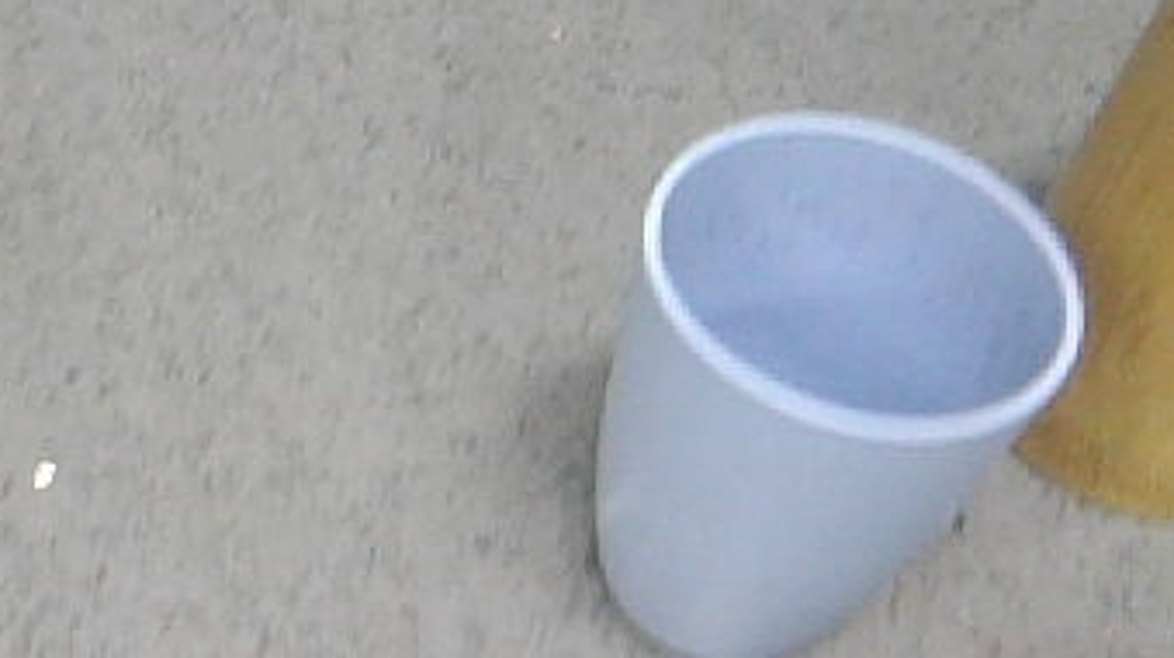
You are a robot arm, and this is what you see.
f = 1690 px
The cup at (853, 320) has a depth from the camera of 35.5cm.
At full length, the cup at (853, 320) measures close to 10.9cm.
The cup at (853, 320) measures 6.9cm across.
